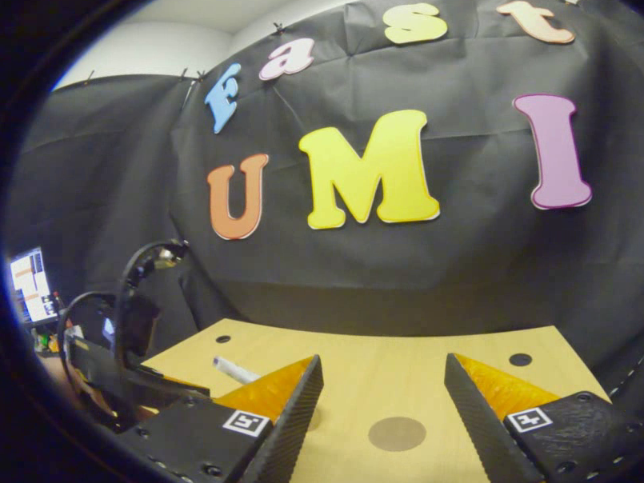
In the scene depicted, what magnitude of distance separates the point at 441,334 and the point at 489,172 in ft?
1.494

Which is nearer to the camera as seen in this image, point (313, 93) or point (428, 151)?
point (428, 151)

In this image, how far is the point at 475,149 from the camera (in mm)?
471

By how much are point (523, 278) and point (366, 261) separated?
0.381 m

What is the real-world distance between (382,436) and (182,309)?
823 mm

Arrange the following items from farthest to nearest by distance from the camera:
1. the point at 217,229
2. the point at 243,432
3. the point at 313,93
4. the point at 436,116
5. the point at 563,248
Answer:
the point at 217,229 > the point at 313,93 > the point at 436,116 > the point at 563,248 > the point at 243,432

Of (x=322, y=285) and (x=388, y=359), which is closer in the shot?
(x=388, y=359)

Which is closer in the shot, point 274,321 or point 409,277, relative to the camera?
point 409,277

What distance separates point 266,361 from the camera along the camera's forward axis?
1.918 ft

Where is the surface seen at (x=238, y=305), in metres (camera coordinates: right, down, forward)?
(-0.302, 0.245, 0.875)

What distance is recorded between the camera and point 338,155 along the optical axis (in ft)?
2.124

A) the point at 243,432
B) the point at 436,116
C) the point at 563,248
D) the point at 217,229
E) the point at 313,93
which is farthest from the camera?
the point at 217,229

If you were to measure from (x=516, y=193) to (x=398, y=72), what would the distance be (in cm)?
46.0

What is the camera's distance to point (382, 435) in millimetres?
288

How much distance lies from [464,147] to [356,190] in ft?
0.925

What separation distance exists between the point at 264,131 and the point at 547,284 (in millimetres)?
934

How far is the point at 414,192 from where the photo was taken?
22.02 inches

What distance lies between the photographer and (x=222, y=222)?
85.7cm

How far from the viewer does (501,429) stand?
4.8cm

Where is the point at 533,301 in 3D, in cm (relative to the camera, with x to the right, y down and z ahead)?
(47.7, 15.1, 44.6)

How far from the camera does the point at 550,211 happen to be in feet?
1.315

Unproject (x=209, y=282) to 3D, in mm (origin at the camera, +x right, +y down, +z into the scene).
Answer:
(-436, 163, 927)

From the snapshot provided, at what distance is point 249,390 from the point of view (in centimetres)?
9.8
